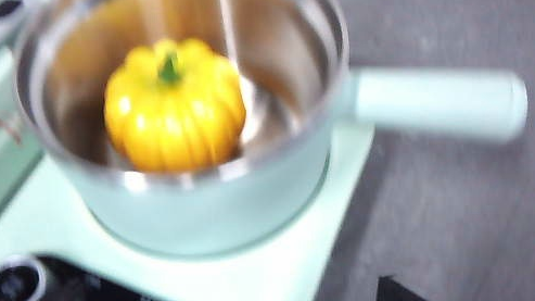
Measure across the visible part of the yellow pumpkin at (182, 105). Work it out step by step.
Actual size ~ 7.4 cm
Edge pixels: (104, 105), (243, 105)
Apparent size = 243 - 104 = 139 px
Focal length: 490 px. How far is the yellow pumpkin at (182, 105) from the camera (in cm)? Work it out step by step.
Depth = focal length * actual size / apparent size = 490 * 7.4 / 139 = 26.1 cm
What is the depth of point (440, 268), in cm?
30.4
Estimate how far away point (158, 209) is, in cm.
21.0
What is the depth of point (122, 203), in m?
0.214
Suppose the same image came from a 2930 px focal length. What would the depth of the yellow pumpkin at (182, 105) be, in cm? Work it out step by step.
Depth = focal length * actual size / apparent size = 2930 * 7.4 / 139 = 156.0 cm
